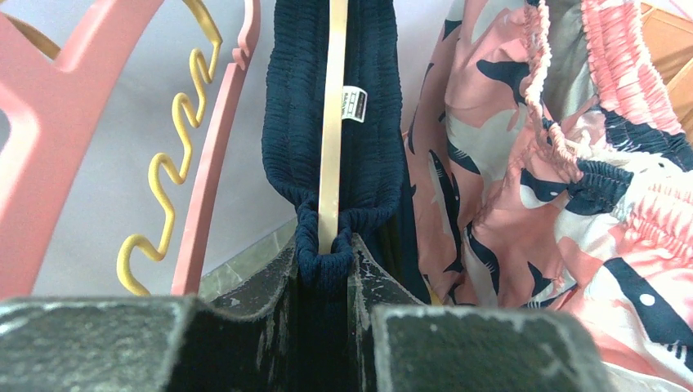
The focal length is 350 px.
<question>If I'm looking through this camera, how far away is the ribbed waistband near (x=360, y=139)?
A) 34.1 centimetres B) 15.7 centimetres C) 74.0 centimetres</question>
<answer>B) 15.7 centimetres</answer>
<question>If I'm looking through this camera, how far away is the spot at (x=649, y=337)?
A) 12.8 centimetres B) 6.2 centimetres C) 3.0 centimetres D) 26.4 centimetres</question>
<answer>A) 12.8 centimetres</answer>
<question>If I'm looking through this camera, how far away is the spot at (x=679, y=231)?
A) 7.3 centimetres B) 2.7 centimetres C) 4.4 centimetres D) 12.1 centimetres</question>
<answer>D) 12.1 centimetres</answer>
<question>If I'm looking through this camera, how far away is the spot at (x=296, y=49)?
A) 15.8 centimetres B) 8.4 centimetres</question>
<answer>A) 15.8 centimetres</answer>
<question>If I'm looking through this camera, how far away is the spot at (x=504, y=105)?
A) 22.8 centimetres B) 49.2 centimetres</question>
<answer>A) 22.8 centimetres</answer>
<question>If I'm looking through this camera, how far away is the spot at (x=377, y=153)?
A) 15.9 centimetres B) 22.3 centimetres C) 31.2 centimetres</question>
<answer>A) 15.9 centimetres</answer>
